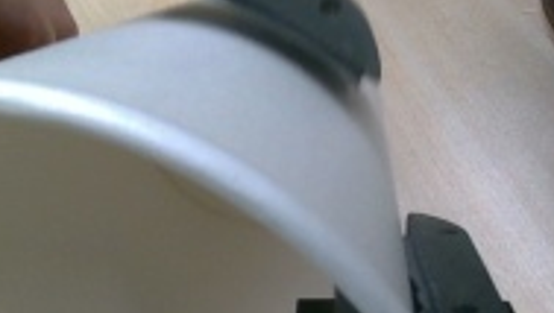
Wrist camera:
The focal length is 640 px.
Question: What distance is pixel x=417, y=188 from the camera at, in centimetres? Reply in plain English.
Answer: The z-distance from the camera to pixel x=417, y=188 is 18.8 centimetres.

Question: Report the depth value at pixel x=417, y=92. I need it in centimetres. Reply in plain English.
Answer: Measured from the camera, pixel x=417, y=92 is 20.7 centimetres away.

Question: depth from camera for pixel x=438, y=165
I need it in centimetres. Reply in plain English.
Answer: The distance between the lens and pixel x=438, y=165 is 19.0 centimetres.

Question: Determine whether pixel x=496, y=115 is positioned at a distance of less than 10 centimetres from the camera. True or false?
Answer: False.

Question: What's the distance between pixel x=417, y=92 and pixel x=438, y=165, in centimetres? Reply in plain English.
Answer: The Euclidean distance from pixel x=417, y=92 to pixel x=438, y=165 measures 2.9 centimetres.

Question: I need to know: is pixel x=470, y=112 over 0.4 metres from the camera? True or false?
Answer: False.

